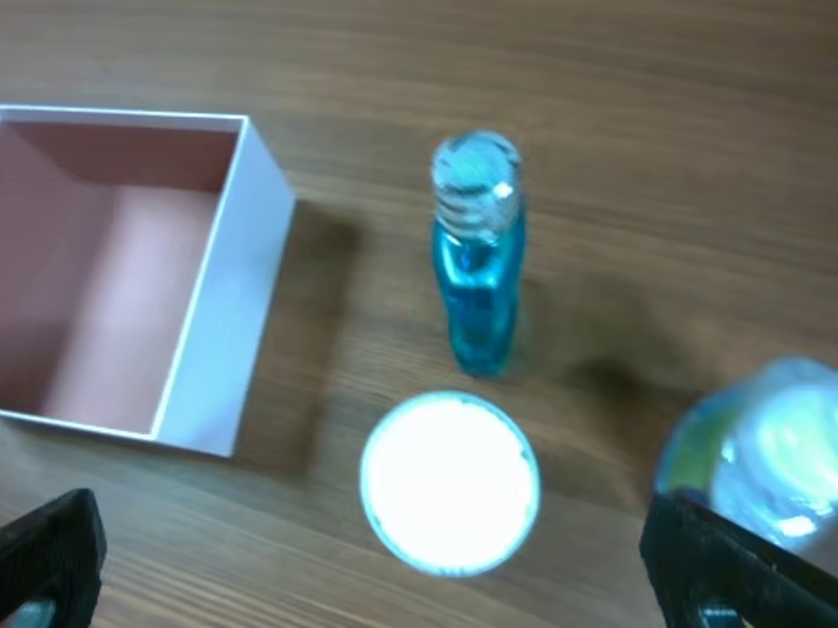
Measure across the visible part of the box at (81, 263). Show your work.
True size ≈ 21.5 cm
Edges: (49, 423), (113, 111)
Size in pixels = √((113 - 49)² + (423 - 111)²) = 318 px
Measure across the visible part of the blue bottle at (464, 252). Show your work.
True size ≈ 3.7 cm
Edges: (433, 253), (522, 252)
Size in pixels = √((522 - 433)² + (253 - 252)²) = 89 px
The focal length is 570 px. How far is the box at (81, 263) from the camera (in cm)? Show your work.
Depth = focal length · true size / size in pixels = 570 · 21.5 / 318 = 38.5 cm
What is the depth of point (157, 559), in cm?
34.6
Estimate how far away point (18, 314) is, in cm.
40.6
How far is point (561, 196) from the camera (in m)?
0.384
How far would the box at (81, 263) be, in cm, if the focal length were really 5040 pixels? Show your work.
Depth = focal length · true size / size in pixels = 5040 · 21.5 / 318 = 340.8 cm
